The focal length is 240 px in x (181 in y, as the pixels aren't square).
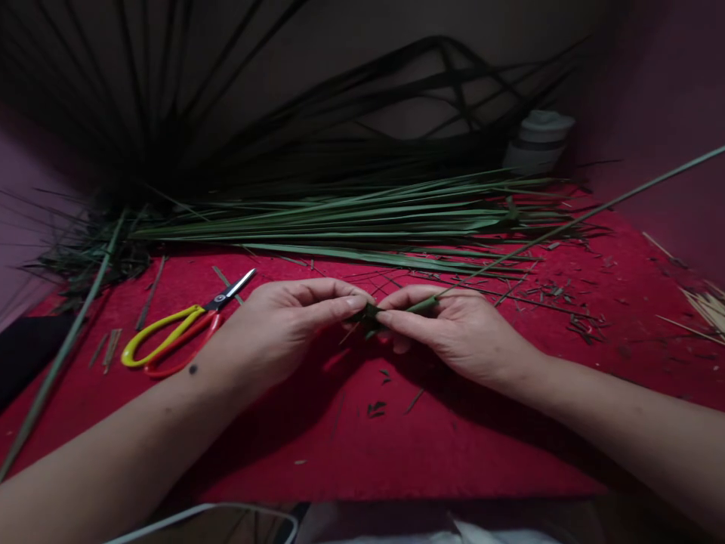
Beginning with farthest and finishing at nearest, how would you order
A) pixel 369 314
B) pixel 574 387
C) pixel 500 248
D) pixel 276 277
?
pixel 276 277 > pixel 500 248 > pixel 369 314 > pixel 574 387

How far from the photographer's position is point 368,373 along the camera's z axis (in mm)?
209

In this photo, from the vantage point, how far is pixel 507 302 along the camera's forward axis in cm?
22.6

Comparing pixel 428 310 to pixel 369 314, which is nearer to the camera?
pixel 428 310

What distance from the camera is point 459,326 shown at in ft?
0.47

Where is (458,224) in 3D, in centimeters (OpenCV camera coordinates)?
(12.2, -8.1, 29.3)

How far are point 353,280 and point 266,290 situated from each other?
0.446ft

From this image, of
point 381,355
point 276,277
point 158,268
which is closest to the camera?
point 381,355

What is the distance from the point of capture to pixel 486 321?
0.464 feet

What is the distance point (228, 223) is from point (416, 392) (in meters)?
0.38

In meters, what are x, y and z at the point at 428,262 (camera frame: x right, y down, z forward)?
(0.080, -0.015, 0.280)

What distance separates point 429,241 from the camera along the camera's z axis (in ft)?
0.98

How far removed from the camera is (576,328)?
0.644ft

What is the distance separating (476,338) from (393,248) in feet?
0.64

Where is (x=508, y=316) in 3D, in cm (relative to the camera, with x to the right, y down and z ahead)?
(14.2, 5.7, 21.9)

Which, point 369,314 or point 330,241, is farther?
point 330,241

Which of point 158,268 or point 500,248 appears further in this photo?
point 158,268

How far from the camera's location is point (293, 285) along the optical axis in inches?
6.86

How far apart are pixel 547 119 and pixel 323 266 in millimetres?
396

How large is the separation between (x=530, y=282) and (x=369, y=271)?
7.07 inches

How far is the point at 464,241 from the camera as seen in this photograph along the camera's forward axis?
290 mm

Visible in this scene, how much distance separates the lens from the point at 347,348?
0.750ft

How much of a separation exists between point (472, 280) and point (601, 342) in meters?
0.13
